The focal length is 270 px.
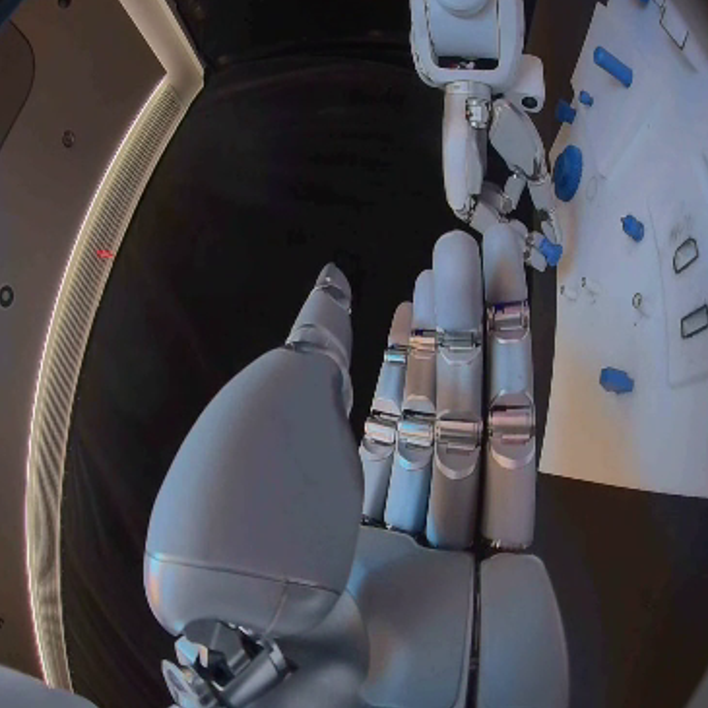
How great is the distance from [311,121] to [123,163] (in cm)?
103.9

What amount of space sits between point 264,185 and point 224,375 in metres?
0.51

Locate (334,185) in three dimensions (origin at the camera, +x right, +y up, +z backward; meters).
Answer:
(-0.052, 0.396, -0.719)

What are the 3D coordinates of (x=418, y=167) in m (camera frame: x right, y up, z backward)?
(0.184, 0.418, -0.670)

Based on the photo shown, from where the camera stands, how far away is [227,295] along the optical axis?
73.5 centimetres

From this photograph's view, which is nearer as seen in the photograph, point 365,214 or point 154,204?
point 365,214

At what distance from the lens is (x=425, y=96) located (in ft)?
2.37

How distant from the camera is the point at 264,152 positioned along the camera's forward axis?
818 millimetres

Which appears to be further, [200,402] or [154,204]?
[154,204]

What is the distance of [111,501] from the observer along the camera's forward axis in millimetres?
705

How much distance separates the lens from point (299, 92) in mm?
851

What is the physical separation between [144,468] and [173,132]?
4.478 ft

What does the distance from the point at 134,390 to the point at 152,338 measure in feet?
0.58

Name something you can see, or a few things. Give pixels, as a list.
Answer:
- curved strip light [80, 350]
- grey ceiling [2, 253]

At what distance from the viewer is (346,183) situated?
711 mm

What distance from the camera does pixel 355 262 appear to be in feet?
2.15

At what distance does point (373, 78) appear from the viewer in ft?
2.58

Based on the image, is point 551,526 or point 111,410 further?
point 111,410
